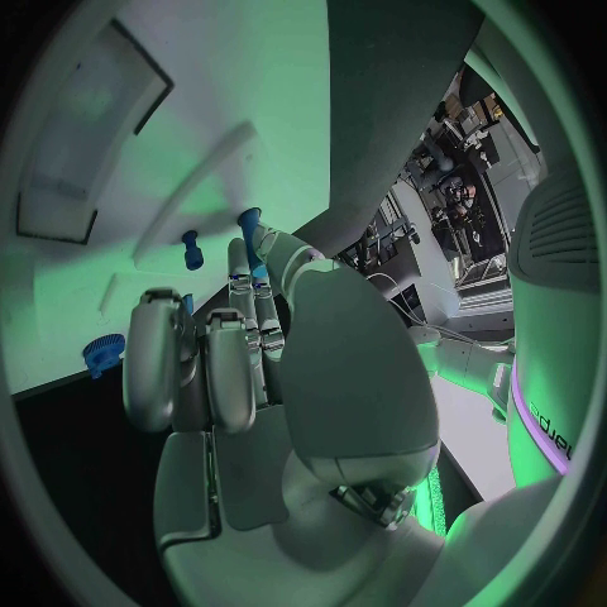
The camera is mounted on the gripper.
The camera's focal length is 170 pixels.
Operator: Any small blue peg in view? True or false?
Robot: true
